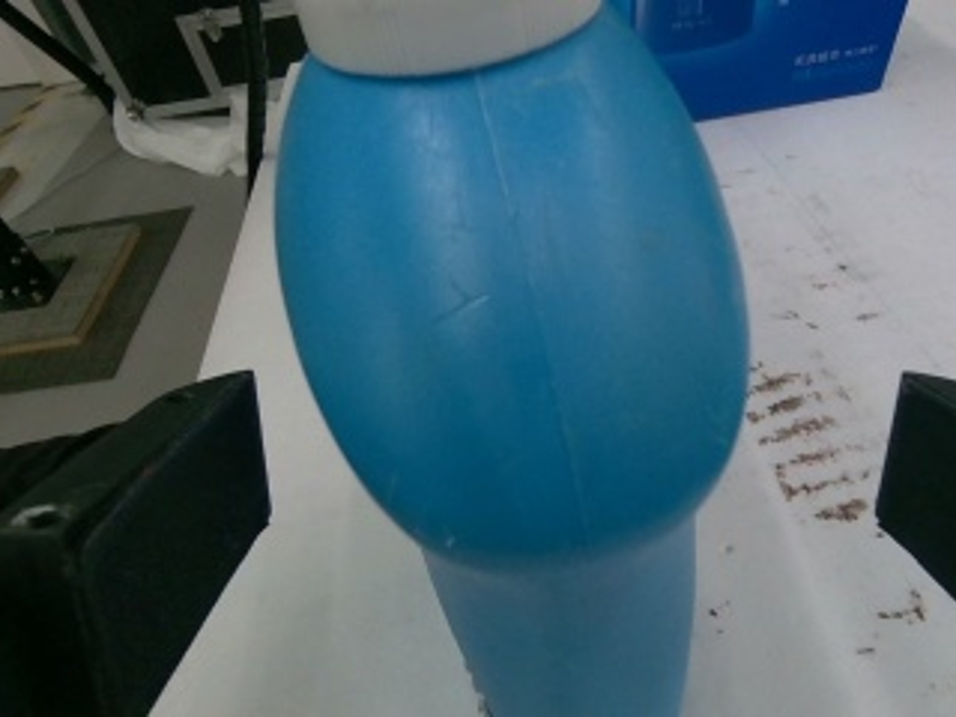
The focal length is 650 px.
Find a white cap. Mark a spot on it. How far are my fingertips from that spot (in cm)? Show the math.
Where the fingertips would meet: pixel (561, 395), depth ≈ 11.2 cm
White cap: pixel (371, 37), depth ≈ 5.8 cm
Forward = object depth − fingertip depth = 5.8 − 11.2 = -5.4 cm
Right of the fingertips ≈ -2.1 cm
Down from the fingertips ≈ -3.5 cm
Total distance = √(forward² + right² + down²) = √((-5.4)² + (-2.1)² + (-3.5)²) = 6.8 cm
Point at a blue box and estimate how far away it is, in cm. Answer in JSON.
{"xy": [754, 55], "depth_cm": 36.3}
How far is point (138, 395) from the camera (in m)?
1.239
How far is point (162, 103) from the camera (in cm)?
184.6
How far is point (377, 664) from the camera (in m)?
0.195
